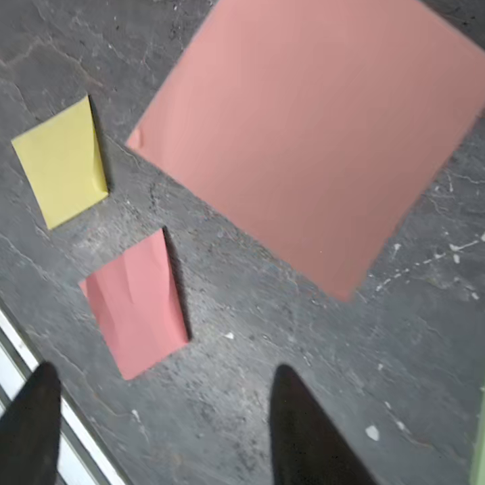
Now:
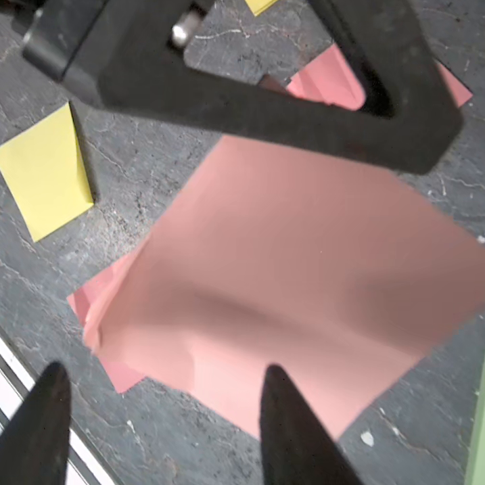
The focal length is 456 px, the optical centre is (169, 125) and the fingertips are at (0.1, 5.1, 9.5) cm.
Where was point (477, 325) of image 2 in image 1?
[483, 320]
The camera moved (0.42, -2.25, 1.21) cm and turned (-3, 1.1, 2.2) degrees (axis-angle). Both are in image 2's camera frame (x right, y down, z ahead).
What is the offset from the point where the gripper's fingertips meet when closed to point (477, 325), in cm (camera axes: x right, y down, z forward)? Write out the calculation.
Match in image 1: (483, 320)
Lens distortion: small
Corrected for the turn = (483, 320) rotated by (3, -1.1, -2.2) degrees = (471, 279)
Disparity in y = 279 - 325 = -46 px
Pixels from centre = 279 - 125 = 154 px
Depth = (focal length * move down - pixels from centre * move ahead) / disparity = (456 * (-2.25) - 154 * 1.21) / (-46) = (-1026 - 186.34) / (-46) = -1212.34 / (-46) = 26.4 cm
Right of the camera: about 17.9 cm
Down from the camera: about 10.9 cm
Offset = (right, down, depth) - fingertips = (17.9, 10.9, 26.4) - (0.1, 5.1, 9.5) = (17.8, 5.8, 16.9) cm
Would the fingertips close on that exact spot? no
